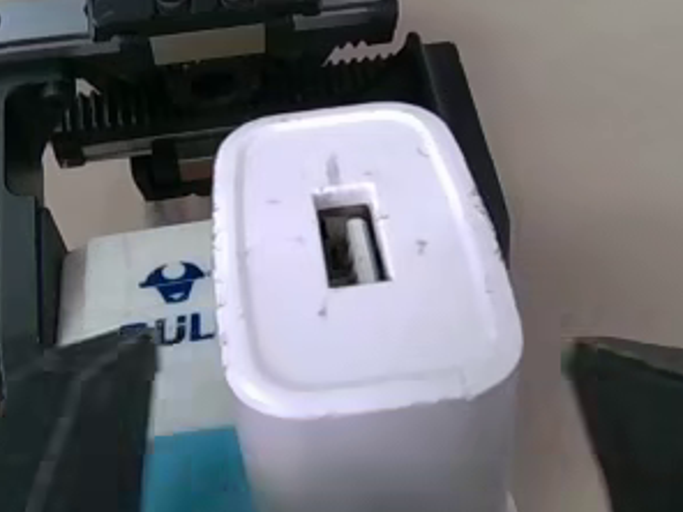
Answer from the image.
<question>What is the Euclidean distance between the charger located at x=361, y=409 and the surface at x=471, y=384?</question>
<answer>12 mm.</answer>
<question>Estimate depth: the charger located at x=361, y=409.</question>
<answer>78 mm.</answer>
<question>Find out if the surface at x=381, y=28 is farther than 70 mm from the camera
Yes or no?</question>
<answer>Yes.</answer>
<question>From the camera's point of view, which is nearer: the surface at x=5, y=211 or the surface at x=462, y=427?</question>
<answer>The surface at x=462, y=427.</answer>
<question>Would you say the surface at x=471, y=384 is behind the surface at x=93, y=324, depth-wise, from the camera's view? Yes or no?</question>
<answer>No.</answer>
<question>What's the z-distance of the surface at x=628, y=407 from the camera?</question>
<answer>95 mm.</answer>
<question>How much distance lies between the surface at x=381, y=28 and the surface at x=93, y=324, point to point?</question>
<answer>74 mm.</answer>
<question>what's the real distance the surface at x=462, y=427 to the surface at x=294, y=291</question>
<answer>20 mm.</answer>
